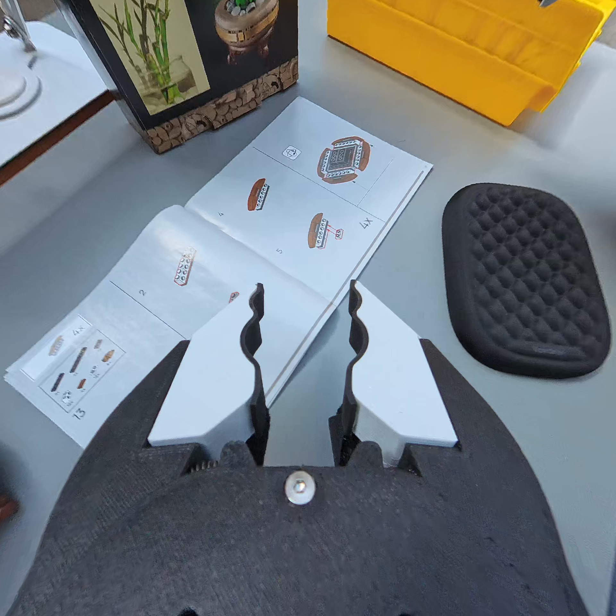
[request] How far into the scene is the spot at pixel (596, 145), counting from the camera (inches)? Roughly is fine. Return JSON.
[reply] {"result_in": 12}
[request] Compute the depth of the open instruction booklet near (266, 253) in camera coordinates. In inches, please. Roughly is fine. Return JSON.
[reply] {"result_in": 9}
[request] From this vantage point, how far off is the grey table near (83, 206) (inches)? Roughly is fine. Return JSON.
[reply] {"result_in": 10}
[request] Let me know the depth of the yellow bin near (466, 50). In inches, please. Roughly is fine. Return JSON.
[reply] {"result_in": 11}
